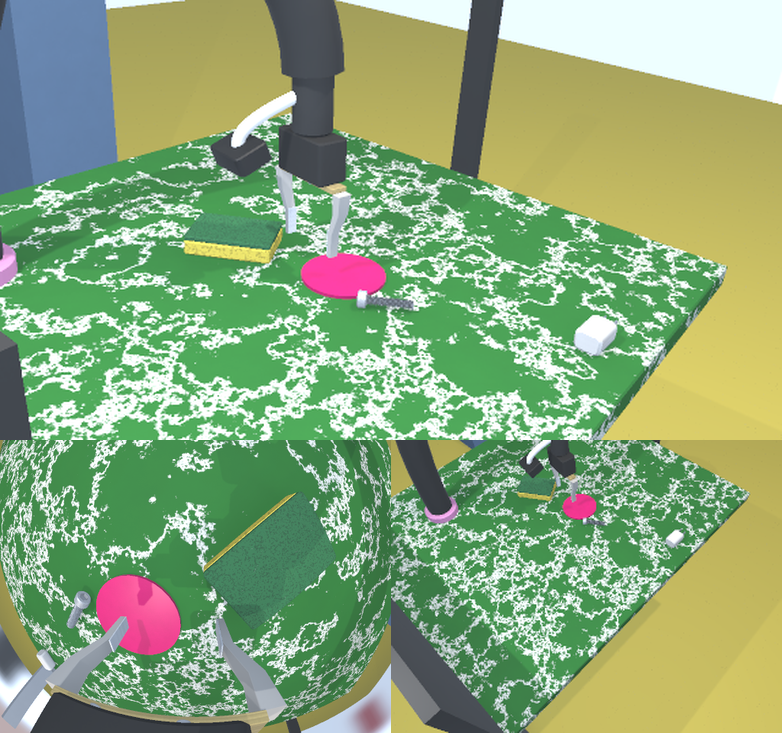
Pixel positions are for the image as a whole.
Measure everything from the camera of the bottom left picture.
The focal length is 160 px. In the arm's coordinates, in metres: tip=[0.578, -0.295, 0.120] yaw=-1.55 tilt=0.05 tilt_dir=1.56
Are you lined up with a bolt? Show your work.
Bolt: at (81, 602)
Where the gripper would land: (174, 610)
Gap right in the image ≈ -0.098 m
Gap up in the image ≈ 0.008 m
Image right, in the arm's axes = (cos(yaw), sin(yaw)) = (cos(-1.55), sin(-1.55)) = (0.021, -1.000)
Image up, in the arm's axes = (-sin(yaw), cos(yaw)) = (1.000, 0.021)
Move = gap right × image right + gap up × image up = -0.098 × (0.021, -1.000) + 0.008 × (1.000, 0.021) = (0.006, 0.098) m
Target = tip + move = (0.578, -0.295) + (0.006, 0.098) = (0.584, -0.197) m
Length of the move = √(0.006² + 0.098²) = 0.098 m
Lined up (within 0.02 m)? 0.098 ≥ 0.02, so no
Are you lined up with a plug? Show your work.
Plug: at (46, 660)
Where the gripper would land: (174, 610)
Gap right in the image ≈ -0.282 m
Gap up in the image ≈ -0.137 m
Image right, in the arm's axes = (cos(yaw), sin(yaw)) = (cos(-1.55), sin(-1.55)) = (0.021, -1.000)
Image up, in the arm's axes = (-sin(yaw), cos(yaw)) = (1.000, 0.021)
Move = gap right × image right + gap up × image up = -0.282 × (0.021, -1.000) + (-0.137) × (1.000, 0.021) = (-0.143, 0.279) m
Target = tip + move = (0.578, -0.295) + (-0.143, 0.279) = (0.435, -0.016) m
Length of the move = √((-0.143)² + 0.279²) = 0.314 m
Lined up (within 0.02 m)? 0.314 ≥ 0.02, so no
